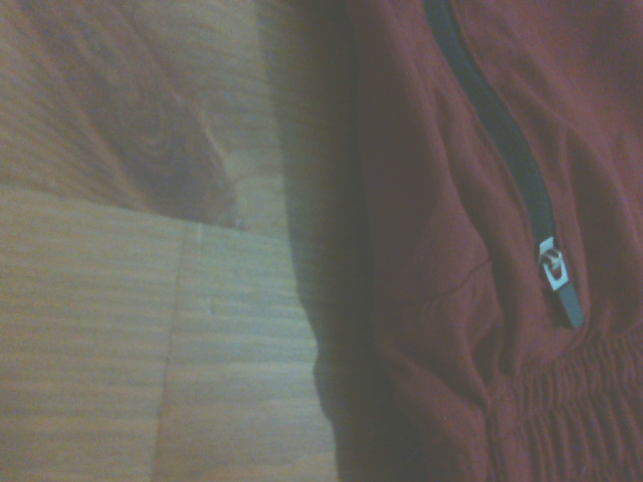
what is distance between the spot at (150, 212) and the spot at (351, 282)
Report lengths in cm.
4.8 centimeters.
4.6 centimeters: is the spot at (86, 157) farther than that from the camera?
Yes.
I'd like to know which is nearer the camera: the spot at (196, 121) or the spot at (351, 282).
The spot at (196, 121).
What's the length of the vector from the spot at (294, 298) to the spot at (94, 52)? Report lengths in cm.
5.9 centimeters.
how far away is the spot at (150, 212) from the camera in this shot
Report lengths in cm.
10.9 centimeters.
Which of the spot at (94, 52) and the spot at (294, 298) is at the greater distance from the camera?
The spot at (294, 298).
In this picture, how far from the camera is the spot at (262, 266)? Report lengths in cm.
12.2 centimeters.
